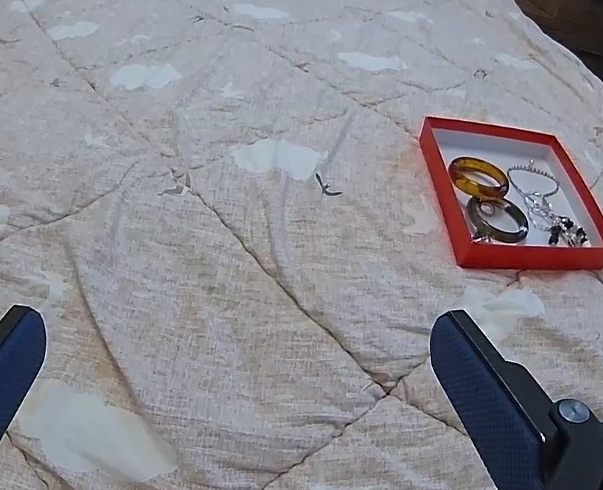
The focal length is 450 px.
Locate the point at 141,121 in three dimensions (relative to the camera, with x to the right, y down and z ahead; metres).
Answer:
(-0.194, -0.148, 0.512)

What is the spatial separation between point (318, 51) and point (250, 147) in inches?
12.39

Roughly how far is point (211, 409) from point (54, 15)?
832mm

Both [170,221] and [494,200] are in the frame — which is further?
[494,200]

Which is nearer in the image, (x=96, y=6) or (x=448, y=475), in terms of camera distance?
(x=448, y=475)

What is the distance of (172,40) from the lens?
0.681m

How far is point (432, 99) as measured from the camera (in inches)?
25.69

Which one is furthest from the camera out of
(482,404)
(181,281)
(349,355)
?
(181,281)

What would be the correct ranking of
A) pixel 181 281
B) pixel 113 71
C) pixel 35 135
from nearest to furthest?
pixel 181 281 → pixel 35 135 → pixel 113 71

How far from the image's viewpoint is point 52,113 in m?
0.497

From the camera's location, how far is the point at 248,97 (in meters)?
0.575

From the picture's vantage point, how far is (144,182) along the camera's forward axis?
1.432 ft

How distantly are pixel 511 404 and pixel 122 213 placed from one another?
39.9 cm

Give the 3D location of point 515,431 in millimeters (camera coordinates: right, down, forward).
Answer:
(40, 35, 73)

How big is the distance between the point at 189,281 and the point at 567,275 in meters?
0.383

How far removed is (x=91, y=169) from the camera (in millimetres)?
432

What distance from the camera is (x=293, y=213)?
1.439 feet

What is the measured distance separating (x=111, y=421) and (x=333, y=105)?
0.473 m

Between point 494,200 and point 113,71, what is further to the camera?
point 113,71

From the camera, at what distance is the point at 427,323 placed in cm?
37.3

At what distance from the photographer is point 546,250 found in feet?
1.348

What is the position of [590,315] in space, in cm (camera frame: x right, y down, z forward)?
(29.4, 8.0, 39.2)

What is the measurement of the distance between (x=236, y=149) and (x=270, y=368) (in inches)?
10.14
